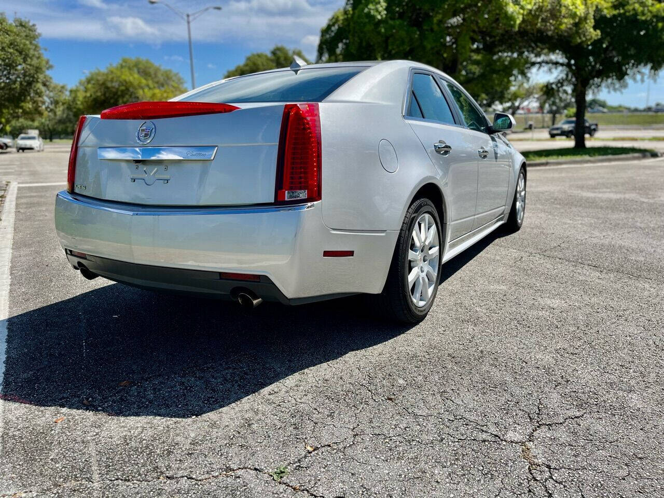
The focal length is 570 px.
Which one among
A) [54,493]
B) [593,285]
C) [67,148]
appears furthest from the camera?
[67,148]

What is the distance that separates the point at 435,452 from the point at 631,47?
70.8 ft

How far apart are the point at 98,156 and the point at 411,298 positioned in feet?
6.59

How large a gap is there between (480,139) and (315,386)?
2.82 metres

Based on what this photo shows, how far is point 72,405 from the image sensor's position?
2.66 m

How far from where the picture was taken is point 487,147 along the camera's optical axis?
488 cm

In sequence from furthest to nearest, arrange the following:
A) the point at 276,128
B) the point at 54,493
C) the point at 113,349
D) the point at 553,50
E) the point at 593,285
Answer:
the point at 553,50 > the point at 593,285 > the point at 113,349 > the point at 276,128 > the point at 54,493

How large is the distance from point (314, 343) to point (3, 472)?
1.69m

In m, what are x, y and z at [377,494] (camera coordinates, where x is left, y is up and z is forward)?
(-0.16, -0.87, 2.02)

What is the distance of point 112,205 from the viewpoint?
3131 millimetres

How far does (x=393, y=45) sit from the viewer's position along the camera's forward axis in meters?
17.8

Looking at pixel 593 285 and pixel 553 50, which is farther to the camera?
pixel 553 50

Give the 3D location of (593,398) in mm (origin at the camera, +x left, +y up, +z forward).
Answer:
(-1242, -710, 2695)

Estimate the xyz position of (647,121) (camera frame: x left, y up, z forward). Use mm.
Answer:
(-37530, 15228, 67625)

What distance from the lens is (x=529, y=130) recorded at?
6762 centimetres

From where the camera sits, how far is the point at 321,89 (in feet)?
10.8

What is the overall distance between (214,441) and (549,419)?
4.77ft

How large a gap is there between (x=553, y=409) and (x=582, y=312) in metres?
1.47

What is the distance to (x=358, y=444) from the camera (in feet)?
7.62

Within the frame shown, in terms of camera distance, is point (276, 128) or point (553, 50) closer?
point (276, 128)

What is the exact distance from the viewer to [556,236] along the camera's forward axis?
20.5 ft

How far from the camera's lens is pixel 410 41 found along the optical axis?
1764 centimetres

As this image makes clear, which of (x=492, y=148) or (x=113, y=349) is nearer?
(x=113, y=349)
